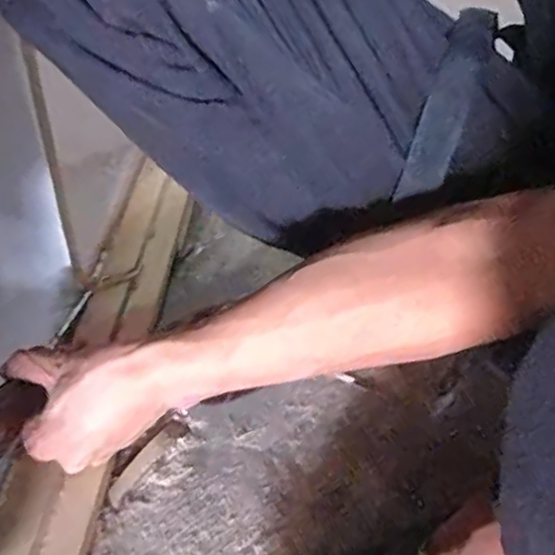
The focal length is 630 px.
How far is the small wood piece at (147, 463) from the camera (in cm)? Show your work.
Edges: (182, 422), (108, 502)
Real size: about 8.3 cm
Size in the image = sqrt((182 - 108)^2 + (502 - 422)^2) = 109 px
Distance from the camera = focal length * real size / size in the image = 630 * 8.3 / 109 = 48.0 cm
